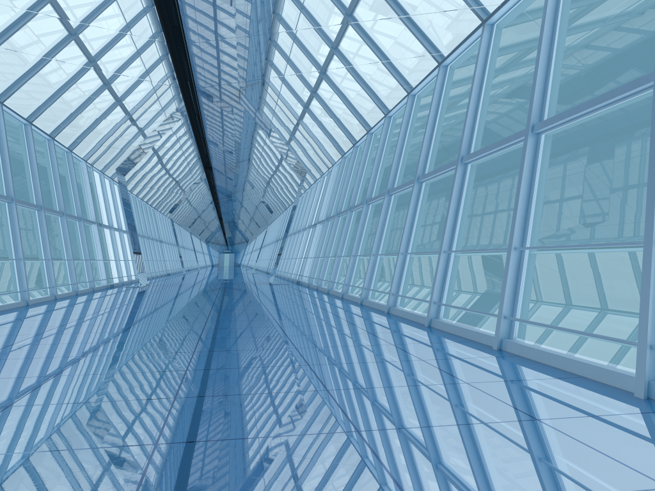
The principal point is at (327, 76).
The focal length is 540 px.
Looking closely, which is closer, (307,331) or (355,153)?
(307,331)

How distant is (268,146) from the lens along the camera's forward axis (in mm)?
15095

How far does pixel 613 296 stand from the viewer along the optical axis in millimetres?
35998

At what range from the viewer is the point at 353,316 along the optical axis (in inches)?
334

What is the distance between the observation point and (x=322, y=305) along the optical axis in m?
10.7

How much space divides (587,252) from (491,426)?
3822 centimetres

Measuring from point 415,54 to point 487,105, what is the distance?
28.8 meters

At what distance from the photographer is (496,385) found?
3775 millimetres

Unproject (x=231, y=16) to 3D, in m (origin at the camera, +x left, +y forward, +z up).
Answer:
(1.17, 6.62, 0.73)

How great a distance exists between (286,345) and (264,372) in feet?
4.71

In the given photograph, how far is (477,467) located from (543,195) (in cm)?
3636

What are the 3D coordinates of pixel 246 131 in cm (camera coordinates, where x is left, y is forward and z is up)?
(191, 1276, -129)

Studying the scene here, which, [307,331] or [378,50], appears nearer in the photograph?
[307,331]

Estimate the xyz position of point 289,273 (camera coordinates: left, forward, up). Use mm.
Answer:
(1457, 20729, -7549)

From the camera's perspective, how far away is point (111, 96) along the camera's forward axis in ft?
33.7

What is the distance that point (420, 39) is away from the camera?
29.4 feet

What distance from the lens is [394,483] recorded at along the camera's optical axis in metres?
2.16

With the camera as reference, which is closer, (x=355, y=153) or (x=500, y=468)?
(x=500, y=468)

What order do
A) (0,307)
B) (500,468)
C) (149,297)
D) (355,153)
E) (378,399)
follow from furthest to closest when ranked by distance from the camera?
(355,153)
(149,297)
(0,307)
(378,399)
(500,468)

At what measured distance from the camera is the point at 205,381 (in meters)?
4.03

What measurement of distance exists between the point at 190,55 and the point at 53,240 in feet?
84.5

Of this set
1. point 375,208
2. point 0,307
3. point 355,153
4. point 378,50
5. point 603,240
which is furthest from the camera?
point 603,240

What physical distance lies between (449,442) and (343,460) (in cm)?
57
